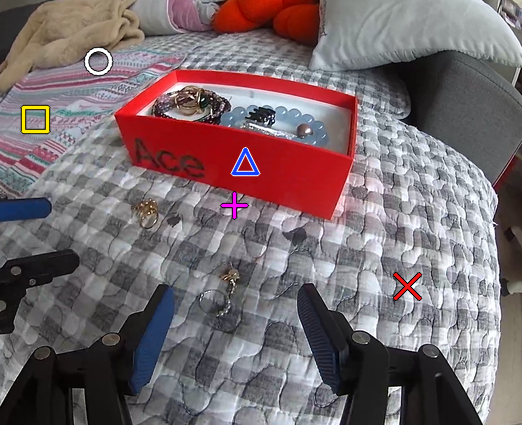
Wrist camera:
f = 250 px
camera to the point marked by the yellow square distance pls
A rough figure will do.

16 in

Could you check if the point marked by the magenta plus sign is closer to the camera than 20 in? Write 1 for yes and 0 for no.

1

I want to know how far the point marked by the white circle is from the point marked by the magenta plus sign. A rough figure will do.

29 in

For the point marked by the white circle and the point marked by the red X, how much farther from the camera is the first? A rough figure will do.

15 in

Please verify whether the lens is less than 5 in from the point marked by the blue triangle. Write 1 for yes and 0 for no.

0

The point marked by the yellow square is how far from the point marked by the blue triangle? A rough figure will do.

24 in

